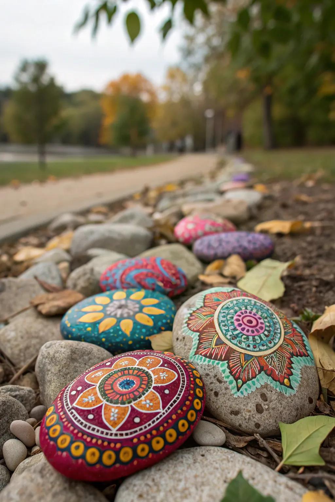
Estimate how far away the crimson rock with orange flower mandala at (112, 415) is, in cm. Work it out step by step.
Endpoints: (41, 449), (201, 377)
True span ≈ 12.1 cm
Span in pixels = √((201 − 41)² + (449 − 377)²) = 175 px
Focal length ≈ 460 px
Depth = focal length × true span ÷ span in pixels = 460 × 12.1 ÷ 175 = 31.8 cm
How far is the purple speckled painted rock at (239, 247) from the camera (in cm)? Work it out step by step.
Endpoints: (192, 247), (274, 245)
True span ≈ 10.6 cm
Span in pixels = √((274 − 192)² + (247 − 245)²) = 82 px
Depth = focal length × true span ÷ span in pixels = 460 × 10.6 ÷ 82 = 59.5 cm
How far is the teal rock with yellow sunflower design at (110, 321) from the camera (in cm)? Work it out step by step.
Endpoints: (60, 326), (174, 316)
True span ≈ 10.8 cm
Span in pixels = √((174 − 60)² + (326 − 316)²) = 114 px
Depth = focal length × true span ÷ span in pixels = 460 × 10.8 ÷ 114 = 43.6 cm
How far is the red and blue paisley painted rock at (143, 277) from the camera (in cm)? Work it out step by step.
Endpoints: (101, 275), (187, 282)
True span ≈ 9.8 cm
Span in pixels = √((187 − 101)² + (282 − 275)²) = 86 px
Depth = focal length × true span ÷ span in pixels = 460 × 9.8 ÷ 86 = 52.4 cm
